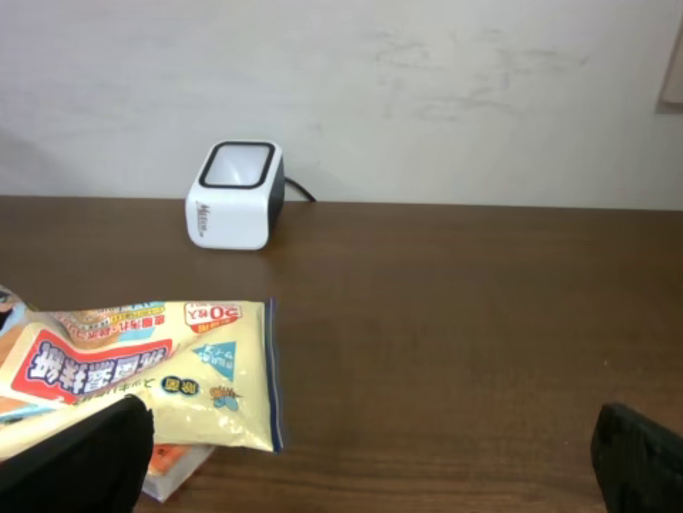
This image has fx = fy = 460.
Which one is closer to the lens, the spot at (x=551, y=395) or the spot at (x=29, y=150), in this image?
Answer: The spot at (x=551, y=395)
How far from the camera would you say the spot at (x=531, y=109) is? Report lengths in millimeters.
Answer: 552 mm
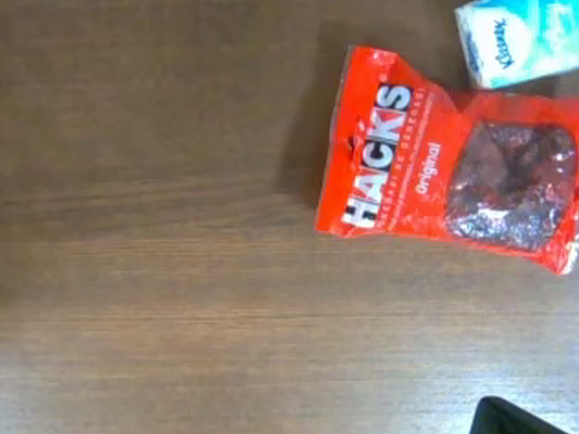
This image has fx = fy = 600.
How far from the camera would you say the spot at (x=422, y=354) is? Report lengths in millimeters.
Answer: 420 mm
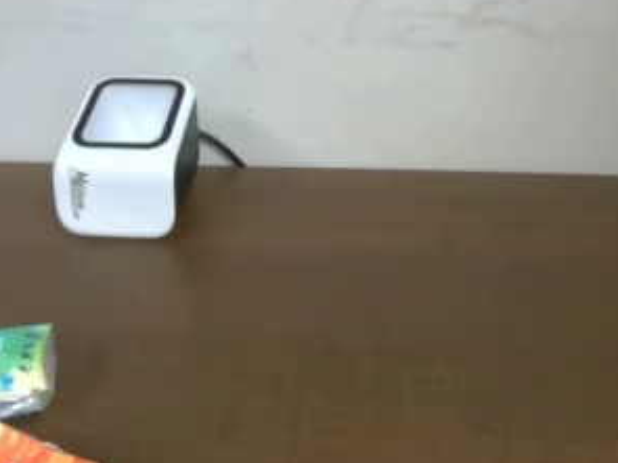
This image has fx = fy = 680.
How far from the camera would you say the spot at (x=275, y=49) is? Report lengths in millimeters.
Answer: 588 mm
